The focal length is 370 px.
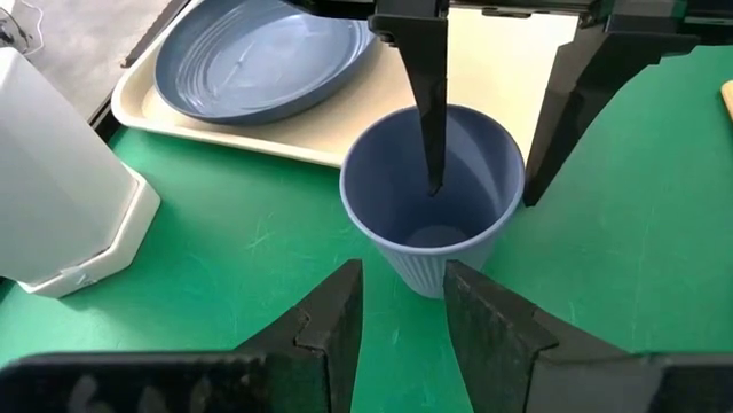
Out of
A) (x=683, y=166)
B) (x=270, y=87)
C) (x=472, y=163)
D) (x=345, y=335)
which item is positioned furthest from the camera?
(x=270, y=87)

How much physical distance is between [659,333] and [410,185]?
0.167 m

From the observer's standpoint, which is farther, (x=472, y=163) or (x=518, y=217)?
(x=518, y=217)

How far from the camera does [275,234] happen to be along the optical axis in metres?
0.300

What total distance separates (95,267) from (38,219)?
0.193ft

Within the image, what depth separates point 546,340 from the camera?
2.40 inches

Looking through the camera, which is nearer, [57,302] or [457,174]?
[457,174]

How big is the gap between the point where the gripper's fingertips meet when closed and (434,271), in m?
0.072

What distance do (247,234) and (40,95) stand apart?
16.9cm

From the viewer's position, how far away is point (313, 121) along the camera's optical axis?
0.352 meters

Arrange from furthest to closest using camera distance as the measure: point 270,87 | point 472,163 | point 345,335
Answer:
point 270,87, point 472,163, point 345,335

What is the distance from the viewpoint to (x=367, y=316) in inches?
9.96

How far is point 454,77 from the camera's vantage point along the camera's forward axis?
13.41 inches

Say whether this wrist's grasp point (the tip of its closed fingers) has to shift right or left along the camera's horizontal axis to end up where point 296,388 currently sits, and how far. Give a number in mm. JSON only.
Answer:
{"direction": "left", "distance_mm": 19}

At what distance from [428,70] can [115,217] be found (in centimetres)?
28.9

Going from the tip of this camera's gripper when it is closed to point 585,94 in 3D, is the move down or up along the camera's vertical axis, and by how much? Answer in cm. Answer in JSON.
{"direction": "up", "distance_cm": 6.1}

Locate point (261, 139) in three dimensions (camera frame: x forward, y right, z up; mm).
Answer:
(354, -103, 67)

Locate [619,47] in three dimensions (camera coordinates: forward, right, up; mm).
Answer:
(122, 83, 54)

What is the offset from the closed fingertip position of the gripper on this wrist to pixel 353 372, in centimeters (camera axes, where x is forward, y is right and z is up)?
(-2.2, -1.4, -1.9)

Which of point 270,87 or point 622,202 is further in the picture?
point 270,87

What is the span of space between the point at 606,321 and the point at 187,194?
345 mm

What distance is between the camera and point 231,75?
1.362 ft

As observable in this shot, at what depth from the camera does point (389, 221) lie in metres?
0.228

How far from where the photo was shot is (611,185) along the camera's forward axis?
0.260 metres

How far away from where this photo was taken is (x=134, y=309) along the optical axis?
0.292m

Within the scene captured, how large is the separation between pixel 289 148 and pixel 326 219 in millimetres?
72

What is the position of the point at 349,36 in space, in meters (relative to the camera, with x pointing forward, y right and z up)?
(0.410, -0.022, 0.193)
